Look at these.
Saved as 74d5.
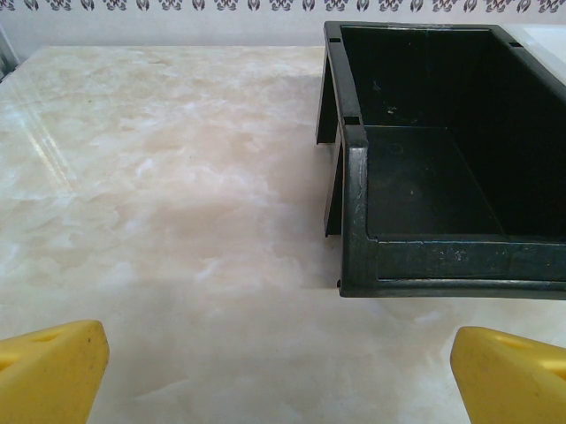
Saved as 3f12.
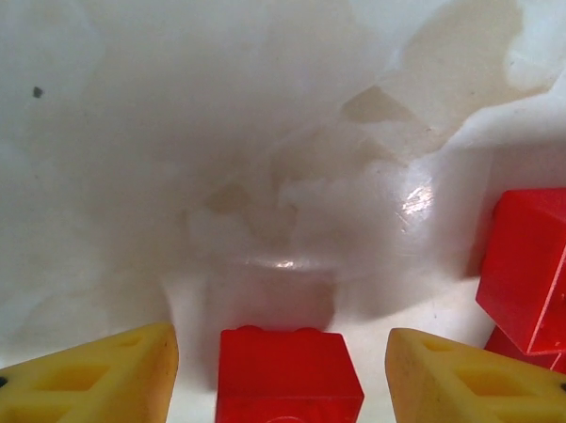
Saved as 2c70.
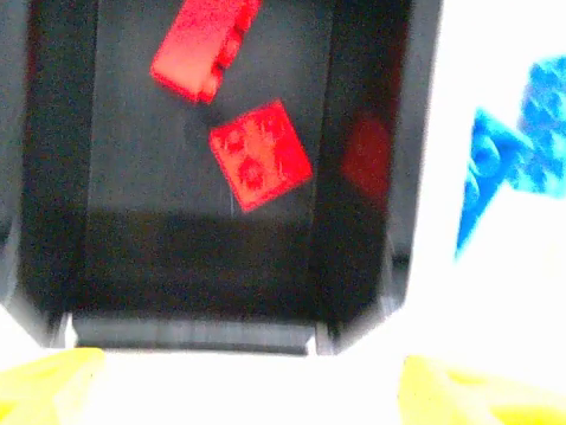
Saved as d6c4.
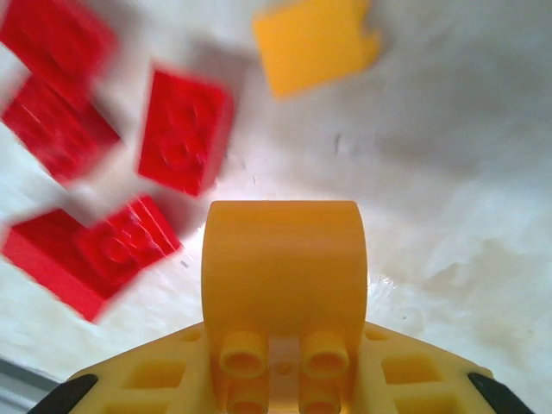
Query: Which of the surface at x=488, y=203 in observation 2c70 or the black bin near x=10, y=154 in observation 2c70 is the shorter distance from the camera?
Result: The black bin near x=10, y=154 in observation 2c70.
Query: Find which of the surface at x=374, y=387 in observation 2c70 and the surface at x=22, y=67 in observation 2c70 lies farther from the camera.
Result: The surface at x=374, y=387 in observation 2c70.
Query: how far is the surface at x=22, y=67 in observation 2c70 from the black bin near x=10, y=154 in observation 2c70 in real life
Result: 2.2 centimetres.
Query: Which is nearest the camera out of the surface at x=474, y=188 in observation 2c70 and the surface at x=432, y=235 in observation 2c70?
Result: The surface at x=432, y=235 in observation 2c70.
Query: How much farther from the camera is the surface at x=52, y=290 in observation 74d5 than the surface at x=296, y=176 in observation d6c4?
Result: 2.6 centimetres.
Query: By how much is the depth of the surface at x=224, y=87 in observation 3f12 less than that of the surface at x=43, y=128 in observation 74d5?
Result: 21.2 centimetres.
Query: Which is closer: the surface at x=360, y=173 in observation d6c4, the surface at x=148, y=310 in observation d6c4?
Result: The surface at x=360, y=173 in observation d6c4.
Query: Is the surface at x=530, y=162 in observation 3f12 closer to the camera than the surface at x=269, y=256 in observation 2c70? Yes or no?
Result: Yes.
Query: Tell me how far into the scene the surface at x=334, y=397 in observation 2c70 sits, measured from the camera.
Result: 23.1 centimetres.
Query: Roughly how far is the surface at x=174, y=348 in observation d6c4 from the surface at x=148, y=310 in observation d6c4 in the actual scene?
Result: 14.3 centimetres.
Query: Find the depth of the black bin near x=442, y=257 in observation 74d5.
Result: 15.3 centimetres.
